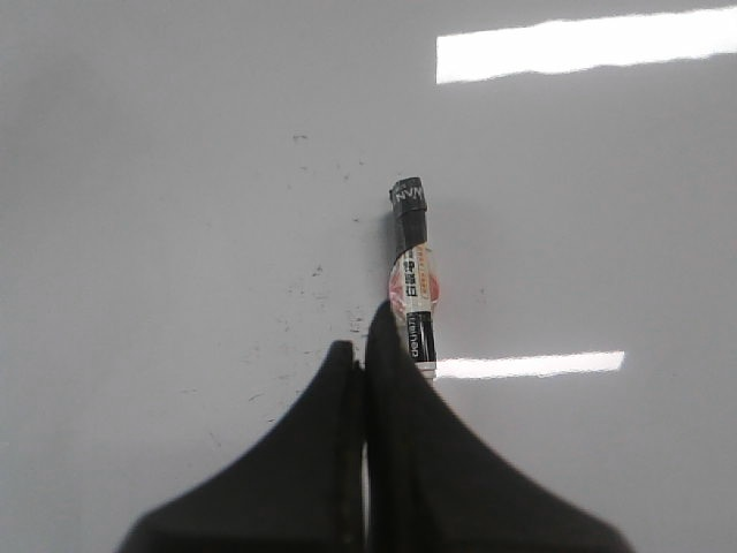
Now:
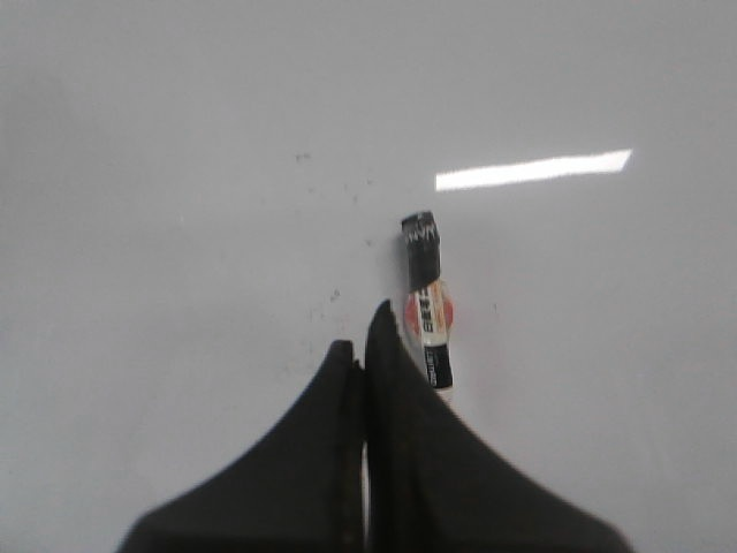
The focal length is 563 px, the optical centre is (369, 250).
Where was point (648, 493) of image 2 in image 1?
[666, 516]
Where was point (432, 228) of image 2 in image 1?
[419, 191]
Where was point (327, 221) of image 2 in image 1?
[316, 198]
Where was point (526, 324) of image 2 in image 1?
[516, 308]
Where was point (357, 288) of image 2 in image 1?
[341, 265]
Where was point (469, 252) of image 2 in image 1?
[456, 234]
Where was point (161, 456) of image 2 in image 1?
[102, 447]
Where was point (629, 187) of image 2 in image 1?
[611, 177]
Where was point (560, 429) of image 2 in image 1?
[557, 430]
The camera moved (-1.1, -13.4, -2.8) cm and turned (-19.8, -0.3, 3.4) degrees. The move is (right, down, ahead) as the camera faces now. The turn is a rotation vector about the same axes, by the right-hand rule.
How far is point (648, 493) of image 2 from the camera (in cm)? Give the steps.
Same point in image 1: (666, 516)
Lens distortion: small
Without the rotation = (666, 516) rotated by (19.8, 0.3, -3.4) degrees = (652, 289)
Parallax in y = 289 - 493 = -204 px
Pixels from centre = 289 - 250 = 39 px
Depth = (focal length · move down - pixels from centre · move ahead) / parallax = (563 · (-13.4) - 39 · (-2.8)) / (-204) = (-7544.2 - (-109.2)) / (-204) = -7435 / (-204) = 36.4 cm
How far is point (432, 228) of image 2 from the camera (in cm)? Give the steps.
Same point in image 1: (419, 191)
Lens distortion: small
Without the rotation = (419, 191) rotated by (19.8, 0.3, -3.4) degrees = (417, -25)
Parallax in y = -25 - 228 = -253 px
Pixels from centre = -25 - 250 = -275 px
Depth = (focal length · move down - pixels from centre · move ahead) / parallax = (563 · (-13.4) - (-275) · (-2.8)) / (-253) = (-7544.2 - 770) / (-253) = -8314.2 / (-253) = 32.9 cm
